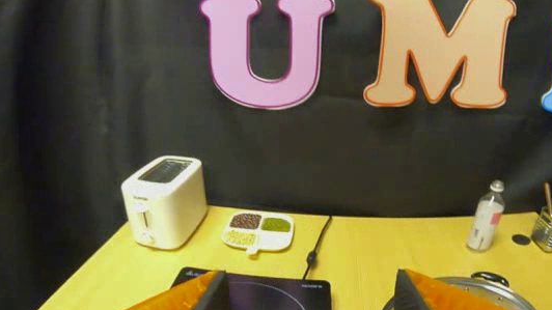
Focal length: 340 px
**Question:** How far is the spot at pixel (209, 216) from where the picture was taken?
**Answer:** 81.1 cm

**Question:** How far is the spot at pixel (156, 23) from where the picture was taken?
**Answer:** 70.7 cm

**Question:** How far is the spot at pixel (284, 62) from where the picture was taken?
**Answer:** 68.8 cm

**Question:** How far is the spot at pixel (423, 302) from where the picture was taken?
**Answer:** 11.0 cm

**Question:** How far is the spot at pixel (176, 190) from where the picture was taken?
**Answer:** 65.3 cm

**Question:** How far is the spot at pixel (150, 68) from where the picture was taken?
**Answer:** 75.5 cm

